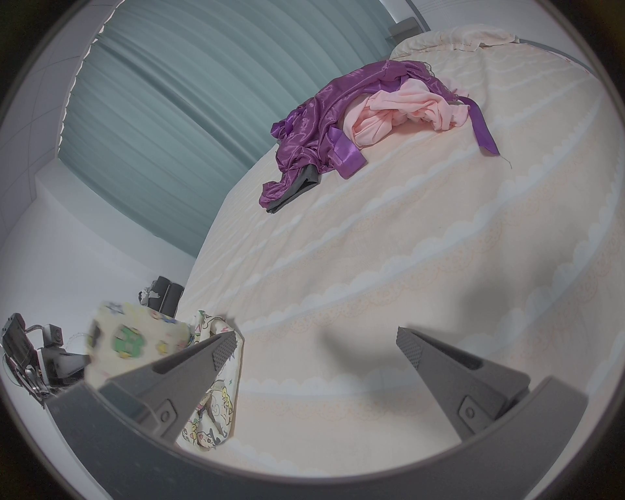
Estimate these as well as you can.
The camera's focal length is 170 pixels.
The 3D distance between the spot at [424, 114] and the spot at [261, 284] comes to 32 centimetres.
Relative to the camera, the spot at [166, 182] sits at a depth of 130 centimetres.
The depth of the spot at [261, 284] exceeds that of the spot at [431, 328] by 15 centimetres.
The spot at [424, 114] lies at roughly 15 centimetres from the camera.
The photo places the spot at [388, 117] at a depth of 20 centimetres.
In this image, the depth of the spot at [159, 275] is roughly 152 centimetres.
